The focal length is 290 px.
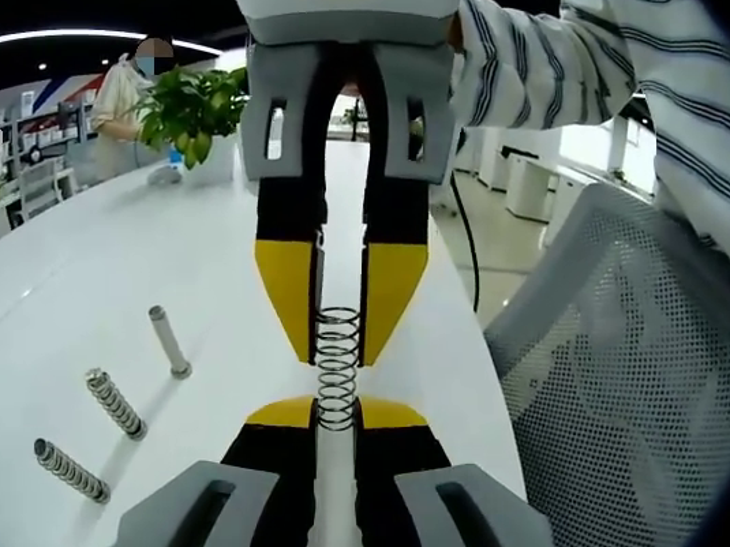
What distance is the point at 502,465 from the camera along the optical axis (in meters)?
0.134

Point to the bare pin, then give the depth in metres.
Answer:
[169, 341], 0.155 metres

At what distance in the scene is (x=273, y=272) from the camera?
0.315 ft

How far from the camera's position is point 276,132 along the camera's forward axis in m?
0.096

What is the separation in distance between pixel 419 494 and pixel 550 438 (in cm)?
18.5

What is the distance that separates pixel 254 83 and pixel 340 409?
13.8cm

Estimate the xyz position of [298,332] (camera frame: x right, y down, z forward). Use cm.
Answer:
(-2.4, 2.1, 10.1)

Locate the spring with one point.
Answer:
(339, 367)

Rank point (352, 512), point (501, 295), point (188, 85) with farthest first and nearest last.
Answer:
point (501, 295)
point (188, 85)
point (352, 512)

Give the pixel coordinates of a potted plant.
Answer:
[188, 116]

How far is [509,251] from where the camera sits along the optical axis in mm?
2342

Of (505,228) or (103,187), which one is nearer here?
(103,187)

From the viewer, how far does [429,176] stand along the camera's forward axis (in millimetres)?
95

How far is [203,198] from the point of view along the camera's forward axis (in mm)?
540

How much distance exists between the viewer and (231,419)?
0.493 feet

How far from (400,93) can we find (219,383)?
20.2 centimetres

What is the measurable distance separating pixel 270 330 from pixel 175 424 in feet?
0.367

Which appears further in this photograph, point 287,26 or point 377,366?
point 377,366

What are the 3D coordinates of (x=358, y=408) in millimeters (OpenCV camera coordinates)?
(-2, 49, 97)

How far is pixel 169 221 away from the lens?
42.2cm
